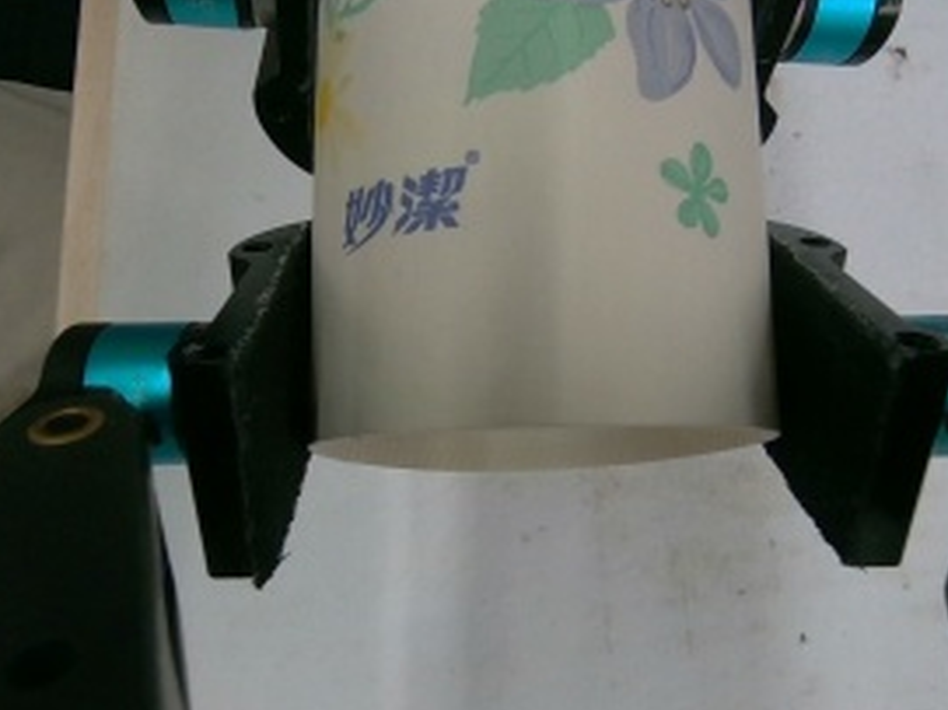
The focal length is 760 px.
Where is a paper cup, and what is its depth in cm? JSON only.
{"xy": [543, 327], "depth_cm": 6.1}
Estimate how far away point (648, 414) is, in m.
0.063
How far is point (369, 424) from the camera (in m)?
0.067
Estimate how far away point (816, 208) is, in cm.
24.4
